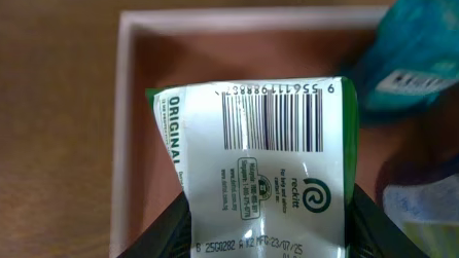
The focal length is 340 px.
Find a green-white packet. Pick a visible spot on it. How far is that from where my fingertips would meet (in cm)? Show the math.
Where the fingertips would meet: pixel (272, 202), depth ≈ 9.5 cm
Green-white packet: pixel (259, 135), depth ≈ 7.9 cm
Forward = object depth - fingertip depth = 7.9 - 9.5 = -1.6 cm
Right of the fingertips ≈ -0.3 cm
Down from the fingertips ≈ -2.2 cm
Total distance = sqrt(forward^2 + right^2 + down^2) = sqrt((-1.6)^2 + (-0.3)^2 + (-2.2)^2) = 2.7 cm
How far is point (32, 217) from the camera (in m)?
0.196
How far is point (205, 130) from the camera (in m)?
0.079
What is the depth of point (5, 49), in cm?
22.9
